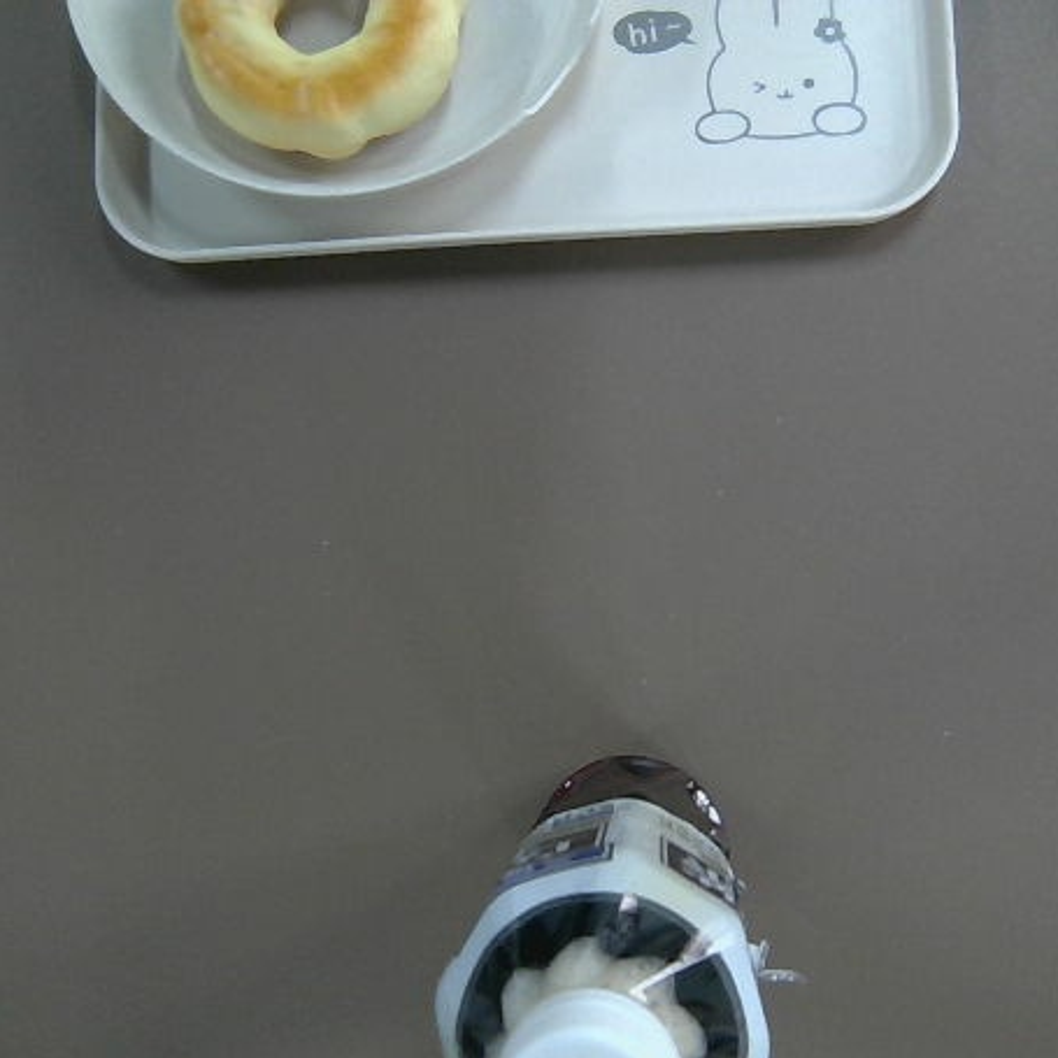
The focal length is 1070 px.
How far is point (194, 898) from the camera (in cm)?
37.6
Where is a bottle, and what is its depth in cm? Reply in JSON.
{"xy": [598, 994], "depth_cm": 17.6}
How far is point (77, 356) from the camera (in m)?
0.397
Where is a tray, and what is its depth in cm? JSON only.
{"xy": [661, 138], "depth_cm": 38.7}
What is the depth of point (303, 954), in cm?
37.1
